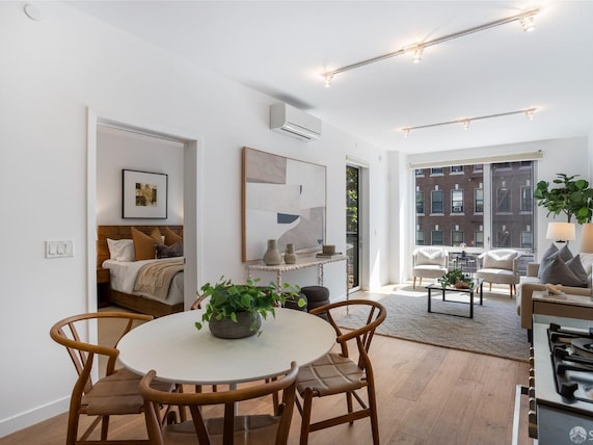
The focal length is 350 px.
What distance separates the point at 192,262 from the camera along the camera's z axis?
10.3 feet

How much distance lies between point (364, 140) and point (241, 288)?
15.8 feet

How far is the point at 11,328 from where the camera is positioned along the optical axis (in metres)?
2.09

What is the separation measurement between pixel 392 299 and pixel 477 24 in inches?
157

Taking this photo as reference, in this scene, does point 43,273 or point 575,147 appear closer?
point 43,273

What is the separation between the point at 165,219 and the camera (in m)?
6.40

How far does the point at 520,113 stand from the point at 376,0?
3.26m

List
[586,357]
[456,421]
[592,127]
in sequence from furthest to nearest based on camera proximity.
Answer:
1. [592,127]
2. [456,421]
3. [586,357]

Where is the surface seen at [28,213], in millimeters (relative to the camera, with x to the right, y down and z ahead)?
(-1596, -53, 2146)

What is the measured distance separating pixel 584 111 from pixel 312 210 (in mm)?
3650

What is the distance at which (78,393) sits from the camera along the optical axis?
151 cm

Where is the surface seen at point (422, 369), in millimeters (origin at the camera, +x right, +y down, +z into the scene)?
(1082, 1262, 2981)

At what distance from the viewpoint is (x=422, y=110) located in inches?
172

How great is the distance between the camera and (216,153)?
3307 millimetres

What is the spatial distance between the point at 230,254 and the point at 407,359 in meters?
1.94

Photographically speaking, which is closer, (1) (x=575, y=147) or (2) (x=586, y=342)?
(2) (x=586, y=342)

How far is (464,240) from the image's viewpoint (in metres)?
6.83

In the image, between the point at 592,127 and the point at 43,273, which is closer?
the point at 43,273

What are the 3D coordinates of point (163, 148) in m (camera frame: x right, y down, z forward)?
(-2.38, -1.33, 6.39)

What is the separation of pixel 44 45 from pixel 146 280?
2.86 m

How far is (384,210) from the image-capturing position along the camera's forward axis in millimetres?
6807

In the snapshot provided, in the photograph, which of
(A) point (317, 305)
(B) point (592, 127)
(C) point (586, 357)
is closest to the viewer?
(C) point (586, 357)

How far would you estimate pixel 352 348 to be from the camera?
11.4 ft
